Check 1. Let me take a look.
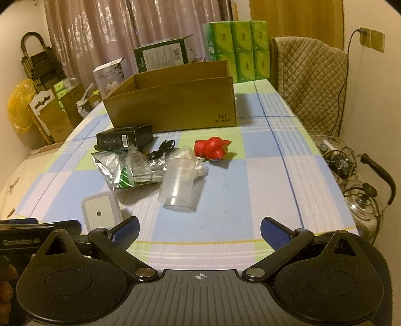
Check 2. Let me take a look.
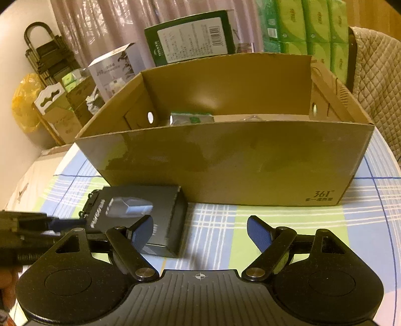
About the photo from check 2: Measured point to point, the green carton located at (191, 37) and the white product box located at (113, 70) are 25 cm apart.
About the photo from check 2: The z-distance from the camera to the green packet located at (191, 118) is 33 cm.
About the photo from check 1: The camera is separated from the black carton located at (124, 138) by 39 cm.
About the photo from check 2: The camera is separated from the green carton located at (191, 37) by 34 cm.
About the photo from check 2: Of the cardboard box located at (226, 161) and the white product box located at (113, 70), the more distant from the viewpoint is the white product box.
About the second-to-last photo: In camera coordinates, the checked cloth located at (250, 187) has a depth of 30 cm.
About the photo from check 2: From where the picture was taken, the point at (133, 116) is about 32 cm away.
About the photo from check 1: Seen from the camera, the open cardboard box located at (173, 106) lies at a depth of 42 cm.
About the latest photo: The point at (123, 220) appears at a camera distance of 20 cm.
